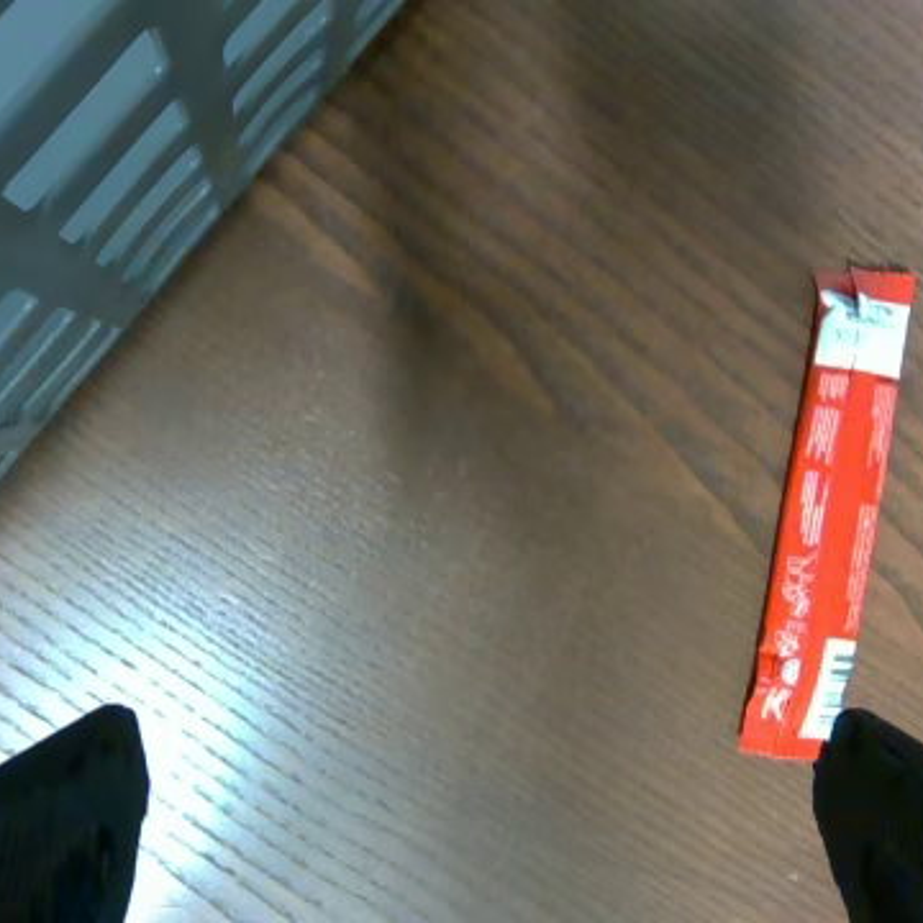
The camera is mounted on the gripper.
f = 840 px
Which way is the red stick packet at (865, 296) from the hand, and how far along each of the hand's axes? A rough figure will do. 0.12 m to the right, 0.00 m up and 0.19 m forward
